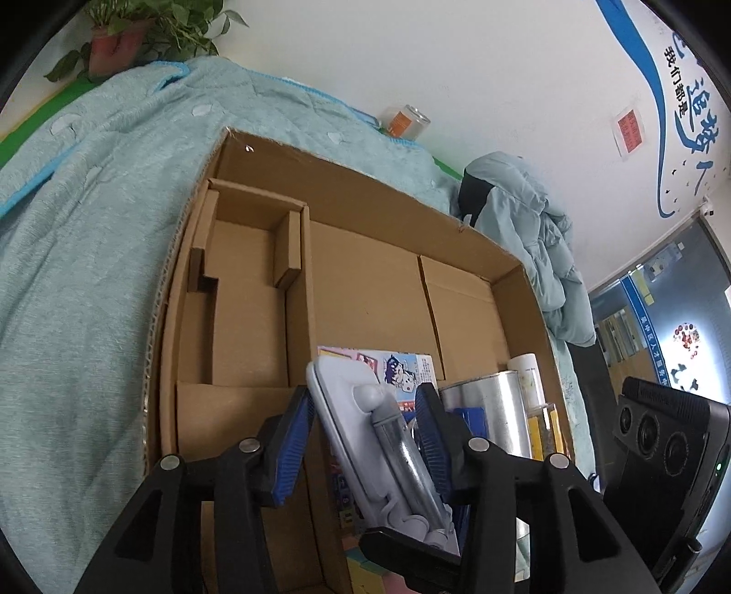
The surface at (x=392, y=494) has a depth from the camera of 0.10 meters.
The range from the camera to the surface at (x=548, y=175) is 0.87 meters.
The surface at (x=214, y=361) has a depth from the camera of 0.15 meters.
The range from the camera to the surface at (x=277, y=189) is 0.25 meters.
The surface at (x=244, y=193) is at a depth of 0.18 meters.
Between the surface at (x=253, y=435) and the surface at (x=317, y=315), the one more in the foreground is the surface at (x=253, y=435).
